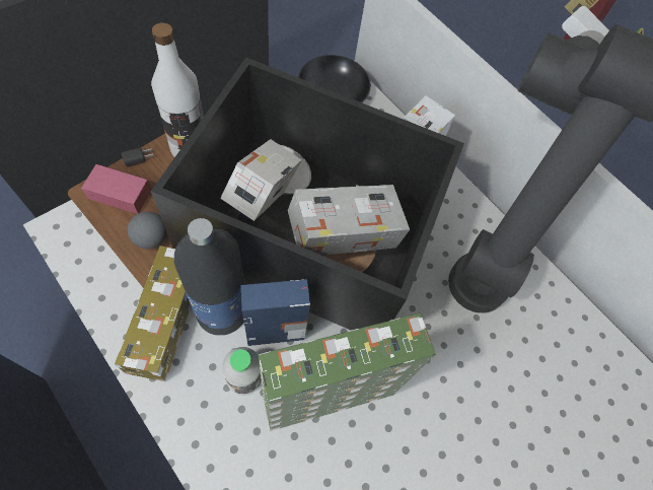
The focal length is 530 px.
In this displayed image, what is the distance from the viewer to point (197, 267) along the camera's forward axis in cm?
69.7

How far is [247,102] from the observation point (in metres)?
0.976

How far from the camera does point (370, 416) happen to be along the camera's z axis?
88.7cm

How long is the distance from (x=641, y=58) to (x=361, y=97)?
64.3cm

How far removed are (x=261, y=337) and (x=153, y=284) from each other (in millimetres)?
195

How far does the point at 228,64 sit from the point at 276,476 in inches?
43.88

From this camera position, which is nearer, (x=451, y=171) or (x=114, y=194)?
(x=451, y=171)

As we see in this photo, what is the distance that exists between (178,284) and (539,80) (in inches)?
24.71

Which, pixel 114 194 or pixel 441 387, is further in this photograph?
pixel 114 194

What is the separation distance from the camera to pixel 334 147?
3.305 ft

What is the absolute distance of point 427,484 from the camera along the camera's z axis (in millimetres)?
849

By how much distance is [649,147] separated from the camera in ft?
6.923

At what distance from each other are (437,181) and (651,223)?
1.163ft

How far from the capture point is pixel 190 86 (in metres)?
0.903

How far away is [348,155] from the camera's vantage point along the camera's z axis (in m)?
1.011

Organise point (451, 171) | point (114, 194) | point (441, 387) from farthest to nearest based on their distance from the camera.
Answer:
point (114, 194)
point (441, 387)
point (451, 171)

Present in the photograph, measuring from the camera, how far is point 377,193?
89.8cm

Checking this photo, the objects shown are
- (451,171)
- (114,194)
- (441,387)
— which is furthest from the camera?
(114,194)

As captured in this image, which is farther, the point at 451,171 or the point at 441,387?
the point at 441,387

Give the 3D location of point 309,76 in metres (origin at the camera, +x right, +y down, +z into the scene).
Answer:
(-0.037, -0.374, 1.174)

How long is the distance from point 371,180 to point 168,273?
0.420 meters

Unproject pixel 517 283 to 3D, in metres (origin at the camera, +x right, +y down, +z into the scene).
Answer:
(0.314, 0.063, 0.869)

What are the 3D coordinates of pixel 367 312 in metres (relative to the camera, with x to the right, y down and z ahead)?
(0.065, 0.106, 0.844)
